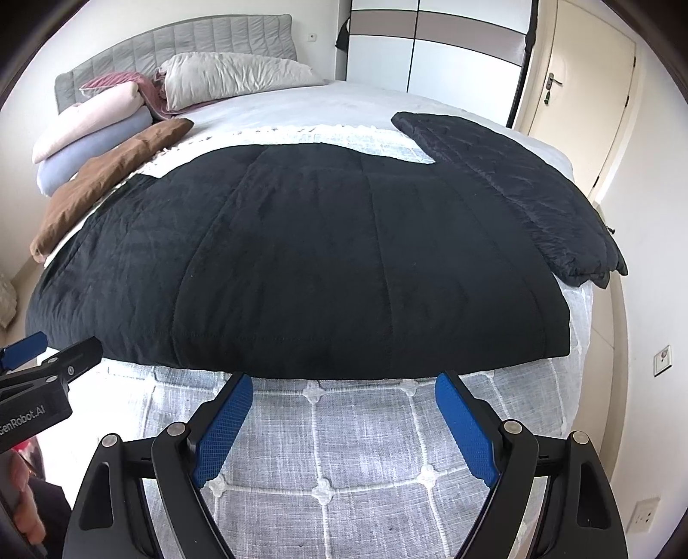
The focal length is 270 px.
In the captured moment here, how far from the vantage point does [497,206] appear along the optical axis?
0.842 feet

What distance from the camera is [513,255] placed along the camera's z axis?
201 mm

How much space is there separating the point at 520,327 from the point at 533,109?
8.886 ft

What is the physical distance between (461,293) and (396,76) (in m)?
2.56

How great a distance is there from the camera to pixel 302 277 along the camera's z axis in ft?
0.57

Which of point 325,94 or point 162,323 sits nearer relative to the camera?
point 162,323

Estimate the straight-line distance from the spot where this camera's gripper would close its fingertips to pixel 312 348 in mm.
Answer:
33

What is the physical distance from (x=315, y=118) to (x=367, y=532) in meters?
0.85

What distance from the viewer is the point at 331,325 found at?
15.7cm

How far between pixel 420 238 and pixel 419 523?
21.1 centimetres

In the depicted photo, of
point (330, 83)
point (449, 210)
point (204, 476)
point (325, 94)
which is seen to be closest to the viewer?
point (204, 476)

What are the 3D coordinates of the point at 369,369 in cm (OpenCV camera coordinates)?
(1.5, 4.0, 15.7)

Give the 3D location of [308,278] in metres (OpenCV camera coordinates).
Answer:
(-0.025, -0.016, 0.175)

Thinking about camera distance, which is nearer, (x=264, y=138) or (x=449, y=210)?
(x=449, y=210)

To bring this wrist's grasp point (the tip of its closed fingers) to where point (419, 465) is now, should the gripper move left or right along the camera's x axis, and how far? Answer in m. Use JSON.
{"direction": "right", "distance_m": 0.045}

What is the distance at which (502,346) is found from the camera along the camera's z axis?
0.16m

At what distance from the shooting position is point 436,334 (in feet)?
0.52

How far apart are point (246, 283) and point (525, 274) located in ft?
0.71

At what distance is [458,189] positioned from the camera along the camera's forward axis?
283mm

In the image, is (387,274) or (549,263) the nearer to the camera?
(387,274)

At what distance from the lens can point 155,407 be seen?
151 millimetres

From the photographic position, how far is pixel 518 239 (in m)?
0.21

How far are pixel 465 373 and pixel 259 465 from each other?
14.8 centimetres

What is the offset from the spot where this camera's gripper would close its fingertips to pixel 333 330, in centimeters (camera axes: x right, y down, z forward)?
(-0.8, -2.0, 2.7)

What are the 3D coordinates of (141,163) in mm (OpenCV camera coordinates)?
(-528, -361, 468)

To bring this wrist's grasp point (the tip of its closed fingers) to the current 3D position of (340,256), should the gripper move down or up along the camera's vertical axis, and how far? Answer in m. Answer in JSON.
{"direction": "up", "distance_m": 0.069}

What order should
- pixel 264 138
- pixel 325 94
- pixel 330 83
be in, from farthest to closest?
pixel 330 83 → pixel 325 94 → pixel 264 138
